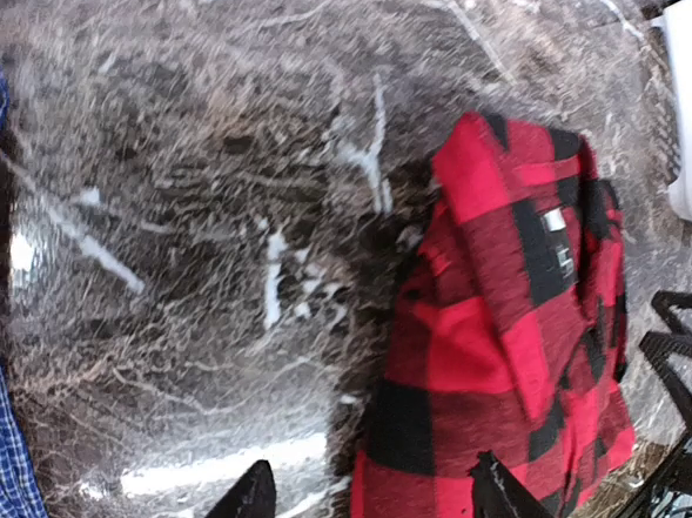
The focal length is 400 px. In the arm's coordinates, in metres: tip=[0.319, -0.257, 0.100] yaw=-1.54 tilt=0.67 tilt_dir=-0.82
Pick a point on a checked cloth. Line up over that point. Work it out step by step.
Checked cloth: pixel (508, 362)
Going straight down, the gripper lands at: (276, 392)
Offset right in the picture ≈ 0.062 m
Offset up in the picture ≈ 0.018 m
Picture right, in the arm's axes = (cos(yaw), sin(yaw)) = (cos(-1.54), sin(-1.54)) = (0.031, -1.000)
Picture up, in the arm's axes = (-sin(yaw), cos(yaw)) = (1.000, 0.031)
Move = offset right · picture right + offset up · picture up = 0.062 · (0.031, -1.000) + 0.018 · (1.000, 0.031) = (0.020, -0.061) m
Target = tip + move = (0.319, -0.257) + (0.020, -0.061) = (0.339, -0.318) m
Distance to move = √(0.020² + (-0.061)²) = 0.064 m
Already lined up (within 0.02 m)? 0.064 ≥ 0.02, so no
